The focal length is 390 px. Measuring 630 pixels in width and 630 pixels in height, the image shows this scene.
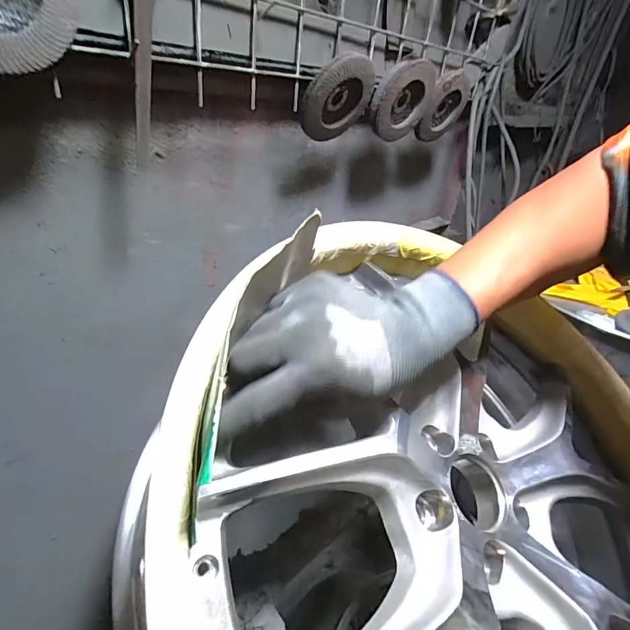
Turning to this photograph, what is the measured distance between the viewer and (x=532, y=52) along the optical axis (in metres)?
0.836

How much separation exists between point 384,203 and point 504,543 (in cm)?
52.9

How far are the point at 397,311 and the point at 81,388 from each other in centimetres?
37.4

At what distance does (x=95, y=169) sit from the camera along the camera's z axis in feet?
1.178

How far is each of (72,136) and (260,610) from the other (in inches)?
18.26

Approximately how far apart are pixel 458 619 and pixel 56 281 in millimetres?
423

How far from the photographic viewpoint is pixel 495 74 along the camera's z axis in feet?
2.028

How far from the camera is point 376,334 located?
247 millimetres

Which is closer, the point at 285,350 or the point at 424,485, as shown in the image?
the point at 285,350

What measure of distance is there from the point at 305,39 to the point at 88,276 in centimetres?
32.1

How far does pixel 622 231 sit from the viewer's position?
0.289 meters

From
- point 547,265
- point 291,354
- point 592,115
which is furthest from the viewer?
point 592,115

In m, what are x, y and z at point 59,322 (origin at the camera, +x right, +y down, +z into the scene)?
(-0.260, 0.007, 0.398)

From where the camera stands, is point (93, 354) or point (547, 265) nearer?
point (547, 265)

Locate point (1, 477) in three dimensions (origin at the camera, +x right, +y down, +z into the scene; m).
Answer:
(-0.343, 0.178, 0.429)

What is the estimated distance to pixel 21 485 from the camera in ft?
1.469

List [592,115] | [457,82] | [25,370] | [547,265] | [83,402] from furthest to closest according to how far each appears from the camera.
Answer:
[592,115] > [457,82] > [83,402] > [25,370] > [547,265]

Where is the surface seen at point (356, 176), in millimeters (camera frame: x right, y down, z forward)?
(65, -213, 606)

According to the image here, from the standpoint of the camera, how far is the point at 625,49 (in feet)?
3.334

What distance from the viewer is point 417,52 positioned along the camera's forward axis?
495 mm

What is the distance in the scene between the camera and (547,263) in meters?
0.298

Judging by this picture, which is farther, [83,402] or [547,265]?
[83,402]

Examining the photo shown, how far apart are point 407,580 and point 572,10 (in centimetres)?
112.6
